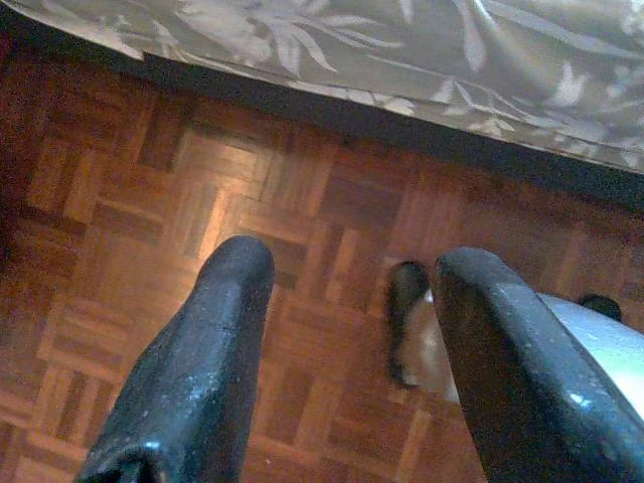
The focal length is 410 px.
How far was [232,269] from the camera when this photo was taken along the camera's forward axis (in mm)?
82

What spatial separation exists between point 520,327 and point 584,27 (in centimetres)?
31.4

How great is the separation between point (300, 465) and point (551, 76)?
0.659 m

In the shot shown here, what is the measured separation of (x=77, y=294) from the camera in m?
0.682

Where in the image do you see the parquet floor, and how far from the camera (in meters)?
(122, 202), 0.674 meters

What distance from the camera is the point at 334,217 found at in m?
0.665

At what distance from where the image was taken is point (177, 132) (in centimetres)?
66.9

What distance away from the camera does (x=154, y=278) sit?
67.7cm

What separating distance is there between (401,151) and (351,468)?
1.750 ft

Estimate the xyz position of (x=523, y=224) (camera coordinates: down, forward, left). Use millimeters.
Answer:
(-28, 655, -329)

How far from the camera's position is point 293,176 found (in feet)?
2.184

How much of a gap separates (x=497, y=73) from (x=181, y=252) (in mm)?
532

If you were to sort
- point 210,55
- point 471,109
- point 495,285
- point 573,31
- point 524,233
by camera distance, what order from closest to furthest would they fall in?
1. point 495,285
2. point 573,31
3. point 471,109
4. point 210,55
5. point 524,233

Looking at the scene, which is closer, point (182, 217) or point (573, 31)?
point (573, 31)

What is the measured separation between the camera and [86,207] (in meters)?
0.676

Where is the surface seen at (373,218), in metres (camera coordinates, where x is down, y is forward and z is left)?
(-0.038, 0.664, -0.084)

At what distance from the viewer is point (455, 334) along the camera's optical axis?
0.093 meters
